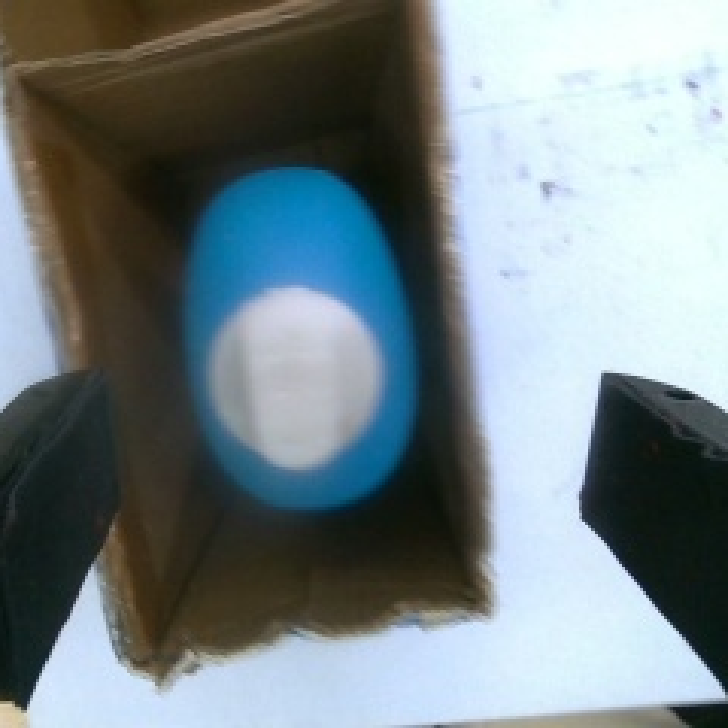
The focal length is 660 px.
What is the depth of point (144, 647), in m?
0.16
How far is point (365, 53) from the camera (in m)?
0.19
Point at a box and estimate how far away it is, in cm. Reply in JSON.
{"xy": [174, 95], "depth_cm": 18.7}
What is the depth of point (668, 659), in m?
0.33
